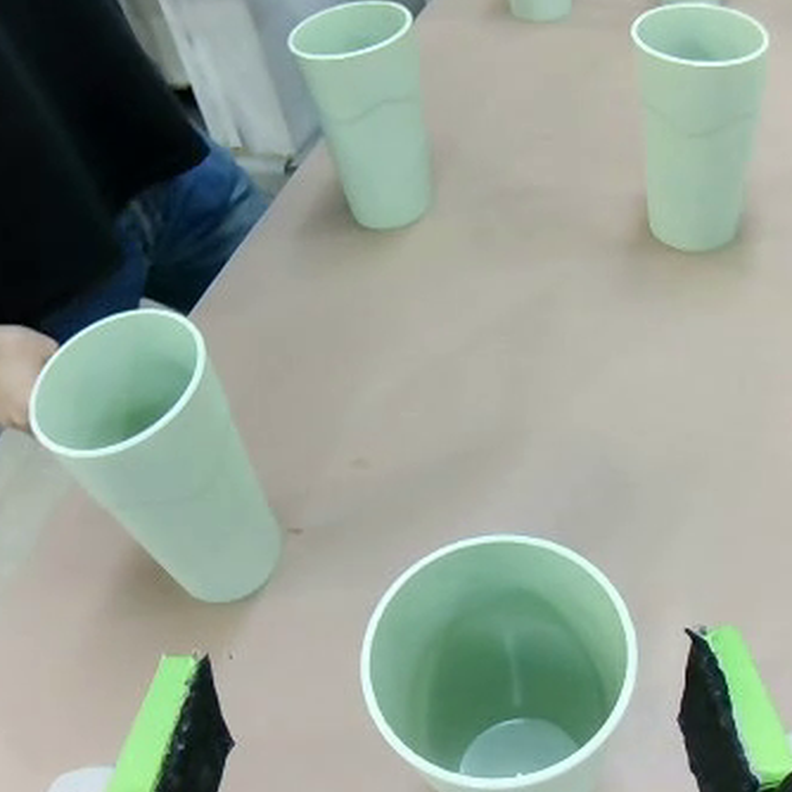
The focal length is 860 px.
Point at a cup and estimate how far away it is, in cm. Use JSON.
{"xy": [179, 435], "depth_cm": 36.7}
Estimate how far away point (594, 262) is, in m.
0.603
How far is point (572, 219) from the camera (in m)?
0.637
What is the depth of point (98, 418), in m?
0.423
